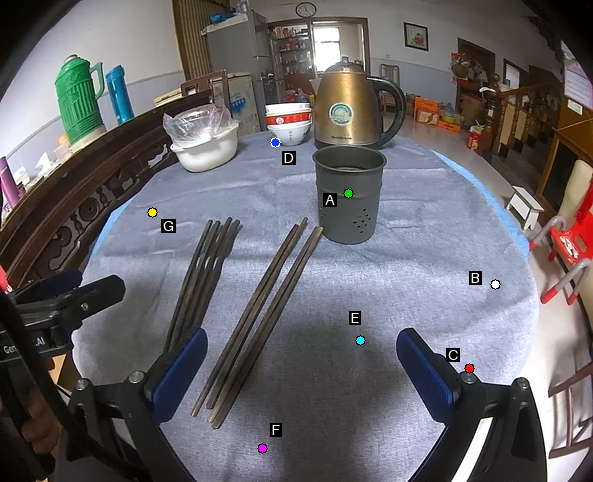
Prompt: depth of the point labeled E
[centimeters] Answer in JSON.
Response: {"result_cm": 19.3}

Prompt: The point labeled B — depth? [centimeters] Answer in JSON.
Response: {"result_cm": 20.3}

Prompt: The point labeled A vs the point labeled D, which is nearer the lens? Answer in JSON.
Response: {"result": "point labeled A"}

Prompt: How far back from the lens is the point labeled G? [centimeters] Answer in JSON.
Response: {"result_cm": 39.0}

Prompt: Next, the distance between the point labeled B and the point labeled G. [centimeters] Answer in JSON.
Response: {"result_cm": 58.9}

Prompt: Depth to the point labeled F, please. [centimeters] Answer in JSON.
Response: {"result_cm": 13.4}

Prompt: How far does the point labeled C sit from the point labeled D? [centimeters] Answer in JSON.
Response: {"result_cm": 64.5}

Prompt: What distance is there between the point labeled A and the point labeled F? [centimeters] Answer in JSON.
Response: {"result_cm": 24.8}

